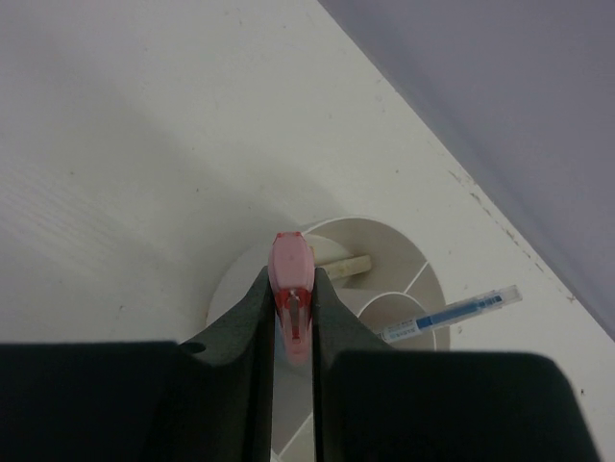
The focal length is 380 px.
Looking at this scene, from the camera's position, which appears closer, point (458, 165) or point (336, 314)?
point (336, 314)

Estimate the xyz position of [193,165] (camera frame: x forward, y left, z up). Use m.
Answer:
(0.268, 0.086, 0.049)

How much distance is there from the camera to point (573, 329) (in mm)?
508

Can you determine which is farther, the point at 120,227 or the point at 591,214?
the point at 591,214

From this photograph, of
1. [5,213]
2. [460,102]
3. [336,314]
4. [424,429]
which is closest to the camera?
[424,429]

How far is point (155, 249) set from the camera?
24.9 centimetres

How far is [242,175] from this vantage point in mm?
287

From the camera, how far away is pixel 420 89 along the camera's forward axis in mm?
403

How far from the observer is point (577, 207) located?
1.426 ft

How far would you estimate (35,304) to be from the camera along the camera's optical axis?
0.212 meters

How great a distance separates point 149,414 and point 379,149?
349 mm

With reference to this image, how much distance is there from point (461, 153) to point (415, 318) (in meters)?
0.294

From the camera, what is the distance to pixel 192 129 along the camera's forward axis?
0.888 feet

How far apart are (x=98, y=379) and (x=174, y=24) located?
299 mm

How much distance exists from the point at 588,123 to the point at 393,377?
0.411m

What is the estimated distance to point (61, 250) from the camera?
222 mm

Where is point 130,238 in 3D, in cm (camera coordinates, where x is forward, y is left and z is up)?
(24.2, 11.9, -0.3)

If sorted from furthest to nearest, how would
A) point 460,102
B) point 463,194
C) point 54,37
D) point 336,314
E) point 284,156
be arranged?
point 463,194 > point 460,102 > point 284,156 > point 54,37 > point 336,314

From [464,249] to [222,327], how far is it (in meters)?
0.368

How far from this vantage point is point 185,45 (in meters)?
0.275

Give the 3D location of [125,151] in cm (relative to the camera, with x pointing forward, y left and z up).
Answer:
(24.6, 12.4, 5.4)

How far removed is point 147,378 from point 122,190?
235mm

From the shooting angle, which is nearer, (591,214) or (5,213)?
(5,213)
